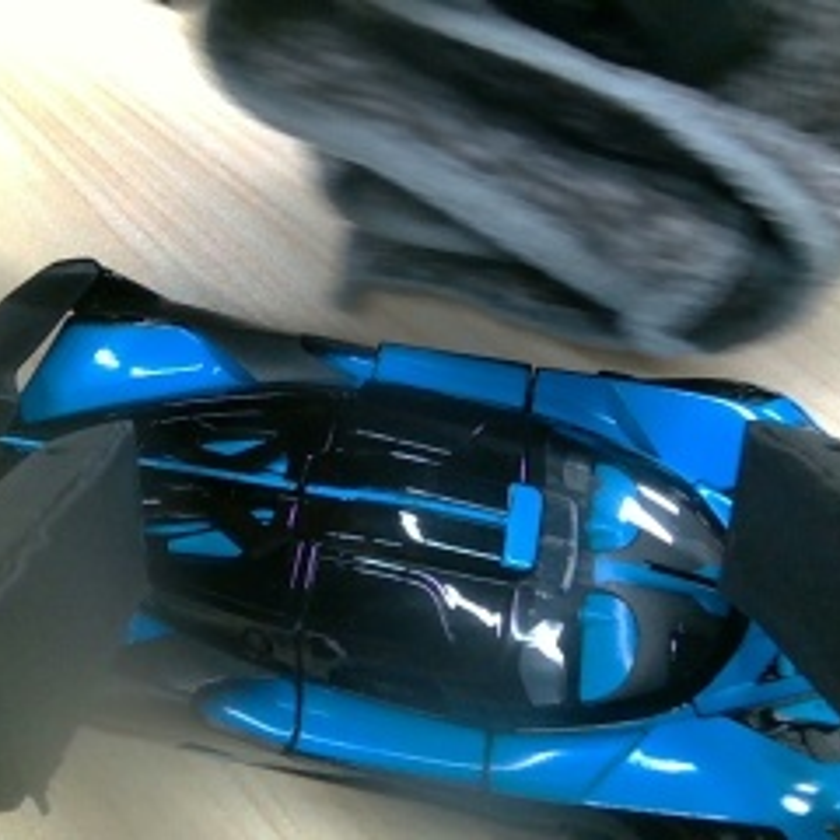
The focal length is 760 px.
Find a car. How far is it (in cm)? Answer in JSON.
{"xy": [435, 617], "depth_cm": 9.3}
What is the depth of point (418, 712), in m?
0.095
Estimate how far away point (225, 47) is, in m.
0.104
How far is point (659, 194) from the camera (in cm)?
10.6
